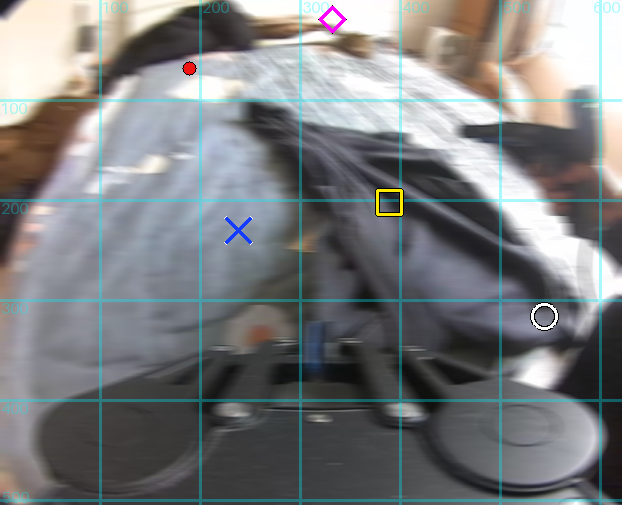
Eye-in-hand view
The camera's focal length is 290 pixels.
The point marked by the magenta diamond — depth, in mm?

1372 mm

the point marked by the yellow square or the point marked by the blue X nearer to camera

the point marked by the blue X

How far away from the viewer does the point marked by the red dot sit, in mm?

834 mm

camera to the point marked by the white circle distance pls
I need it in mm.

325 mm

